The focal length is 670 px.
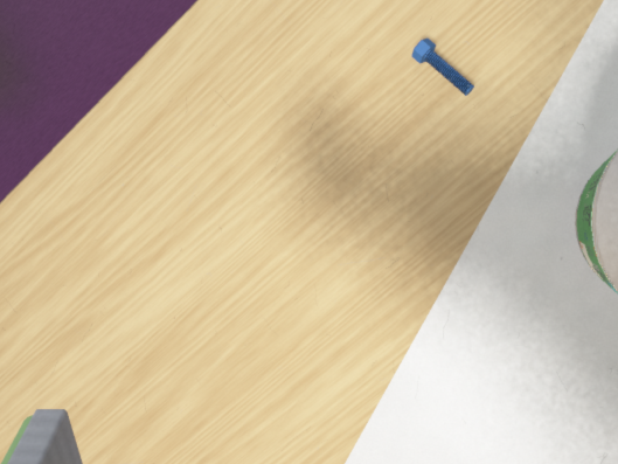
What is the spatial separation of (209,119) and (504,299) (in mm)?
166

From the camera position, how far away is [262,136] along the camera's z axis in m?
0.328

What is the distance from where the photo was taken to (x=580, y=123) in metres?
0.280

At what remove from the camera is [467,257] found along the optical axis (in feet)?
0.971

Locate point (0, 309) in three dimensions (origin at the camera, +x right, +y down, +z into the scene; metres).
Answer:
(-0.168, 0.042, 0.380)

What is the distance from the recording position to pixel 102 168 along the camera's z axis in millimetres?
358

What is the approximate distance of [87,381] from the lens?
1.189ft

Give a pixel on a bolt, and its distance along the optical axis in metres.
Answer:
[441, 66], 0.292 metres

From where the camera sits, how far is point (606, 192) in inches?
6.76

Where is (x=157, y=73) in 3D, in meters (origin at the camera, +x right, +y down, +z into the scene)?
(-0.077, -0.081, 0.347)

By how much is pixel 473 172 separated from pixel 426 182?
0.070ft

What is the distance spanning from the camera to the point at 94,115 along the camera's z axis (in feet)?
1.179

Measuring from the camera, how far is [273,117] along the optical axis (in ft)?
1.070
